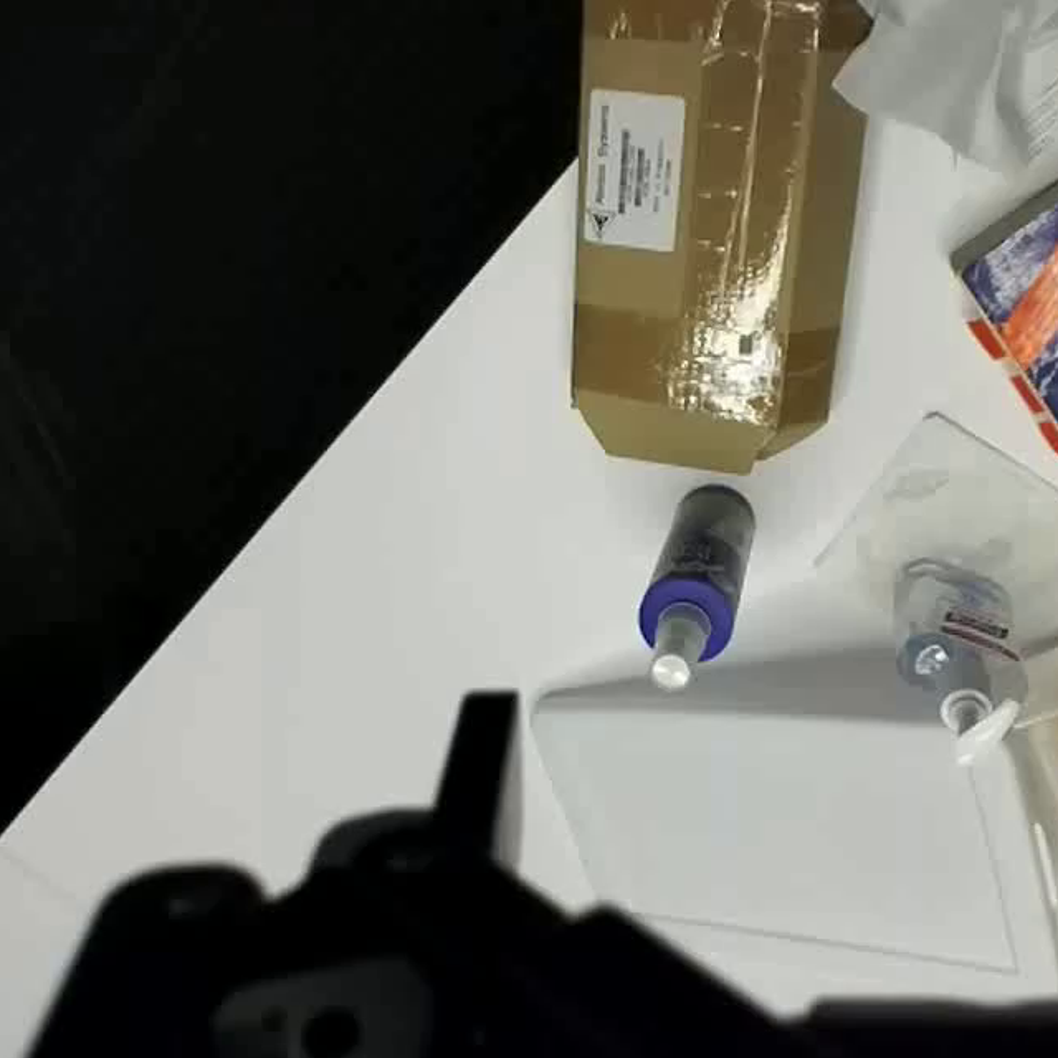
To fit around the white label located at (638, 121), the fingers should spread 5.0 cm.
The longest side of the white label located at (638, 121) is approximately 7.5 cm.
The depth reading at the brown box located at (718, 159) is 61.2 cm.
